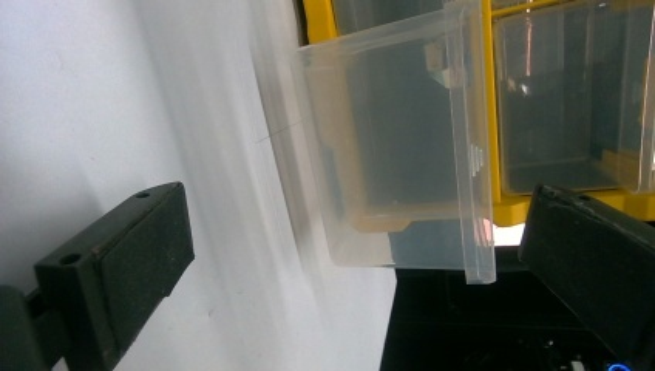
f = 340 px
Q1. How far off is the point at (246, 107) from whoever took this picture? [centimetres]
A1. 16.1 centimetres.

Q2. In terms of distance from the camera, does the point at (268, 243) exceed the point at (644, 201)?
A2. No.

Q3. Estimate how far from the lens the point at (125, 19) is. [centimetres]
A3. 10.1 centimetres.

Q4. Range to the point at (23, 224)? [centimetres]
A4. 7.2 centimetres.

